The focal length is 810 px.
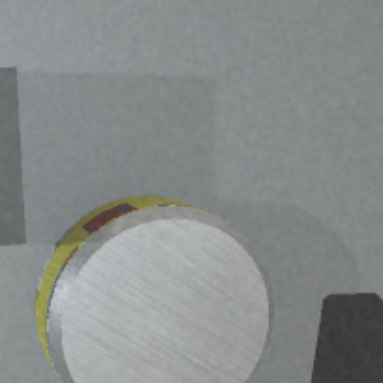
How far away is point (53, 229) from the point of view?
0.997 ft

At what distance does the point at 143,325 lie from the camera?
0.932 ft

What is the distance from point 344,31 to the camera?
335 millimetres

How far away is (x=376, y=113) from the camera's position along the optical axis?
0.345m

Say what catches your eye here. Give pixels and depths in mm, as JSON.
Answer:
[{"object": "can", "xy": [154, 312], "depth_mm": 285}]

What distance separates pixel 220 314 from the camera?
29.4 centimetres

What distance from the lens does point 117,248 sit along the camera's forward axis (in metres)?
0.277
